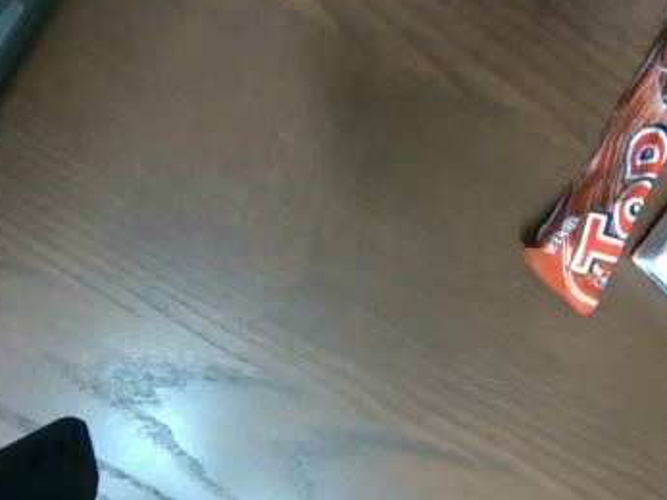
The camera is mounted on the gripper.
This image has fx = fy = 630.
Prompt: How far away from the viewer does the spot at pixel (33, 408) sit? (in cm) Leave out the unit.
Response: 33.1

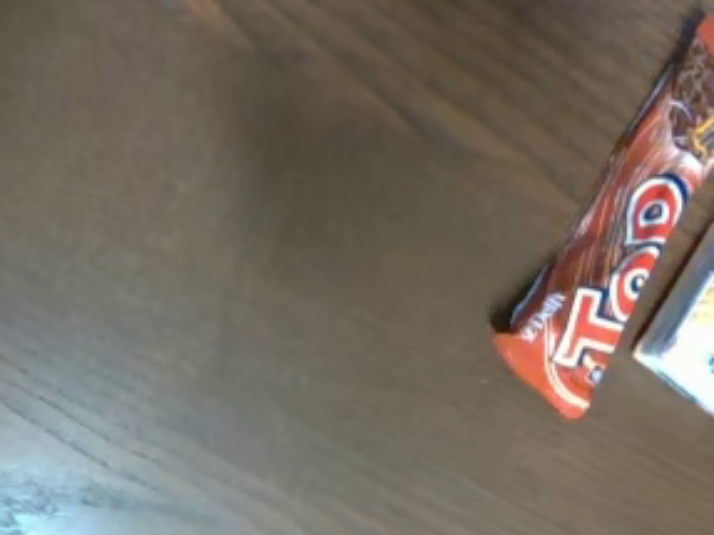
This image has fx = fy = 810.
Prompt: How far away from the viewer does the spot at pixel (332, 352) sit? (in cm) Leave out the unit.
Response: 33.9

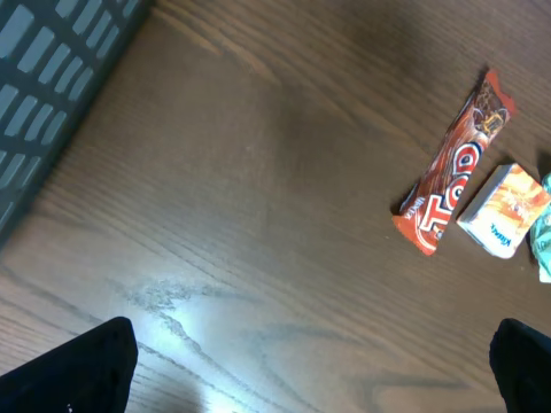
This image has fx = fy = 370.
Prompt: How far away from the viewer does the spot at pixel (419, 281) sit? (in cm) Leave out the unit.
Response: 34.2

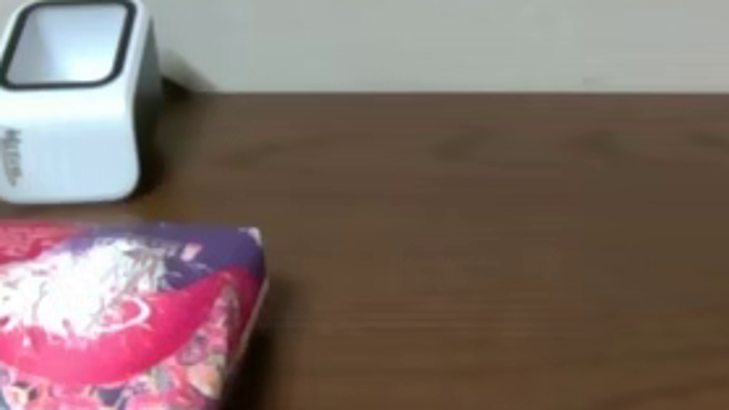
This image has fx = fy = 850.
Prompt: How far away from the viewer does the spot at pixel (82, 231) sit? (in cm) Leave out the unit.
Response: 35.1

